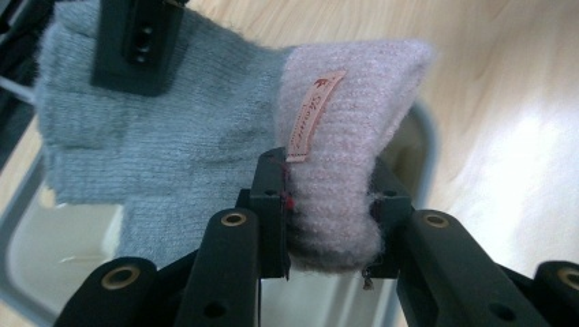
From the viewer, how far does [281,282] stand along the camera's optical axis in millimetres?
228

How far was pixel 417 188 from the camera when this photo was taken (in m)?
0.144

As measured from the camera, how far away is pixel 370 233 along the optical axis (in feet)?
0.259

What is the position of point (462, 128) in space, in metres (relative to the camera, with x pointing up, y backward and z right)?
(0.027, -0.229, 0.134)

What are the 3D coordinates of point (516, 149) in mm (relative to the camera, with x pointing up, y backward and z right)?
(11, -214, 166)

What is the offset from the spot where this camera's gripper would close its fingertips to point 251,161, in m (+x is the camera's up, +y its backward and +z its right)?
(0.008, -0.002, -0.024)

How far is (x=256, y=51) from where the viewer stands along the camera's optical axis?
0.461 ft

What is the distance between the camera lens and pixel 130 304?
1.93 inches

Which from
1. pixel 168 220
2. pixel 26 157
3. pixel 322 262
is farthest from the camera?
pixel 26 157

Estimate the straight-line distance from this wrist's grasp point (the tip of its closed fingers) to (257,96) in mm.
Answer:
45

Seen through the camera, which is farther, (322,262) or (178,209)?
(178,209)

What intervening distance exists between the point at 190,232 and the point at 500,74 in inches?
10.12

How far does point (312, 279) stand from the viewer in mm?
223

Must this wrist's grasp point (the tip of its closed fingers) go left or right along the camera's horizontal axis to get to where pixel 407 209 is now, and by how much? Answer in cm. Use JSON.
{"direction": "right", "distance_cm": 2.0}

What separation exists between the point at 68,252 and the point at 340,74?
0.899 feet

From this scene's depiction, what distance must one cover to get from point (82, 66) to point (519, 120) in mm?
270

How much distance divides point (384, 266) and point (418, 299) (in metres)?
0.015

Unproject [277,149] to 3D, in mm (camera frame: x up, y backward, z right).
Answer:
(5, -103, -4)

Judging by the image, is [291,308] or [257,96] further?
[291,308]

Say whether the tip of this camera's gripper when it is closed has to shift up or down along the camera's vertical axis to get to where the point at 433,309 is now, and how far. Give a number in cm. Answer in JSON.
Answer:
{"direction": "down", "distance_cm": 2.2}

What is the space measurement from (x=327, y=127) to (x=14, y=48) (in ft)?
6.662

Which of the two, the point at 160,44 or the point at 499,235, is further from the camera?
the point at 499,235

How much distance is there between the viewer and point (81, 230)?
258 millimetres

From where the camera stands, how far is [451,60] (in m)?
0.247

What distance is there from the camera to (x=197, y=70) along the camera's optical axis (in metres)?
0.126

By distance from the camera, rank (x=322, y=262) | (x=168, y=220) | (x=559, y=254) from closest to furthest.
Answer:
(x=322, y=262) < (x=168, y=220) < (x=559, y=254)

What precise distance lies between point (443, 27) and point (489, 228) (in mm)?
173
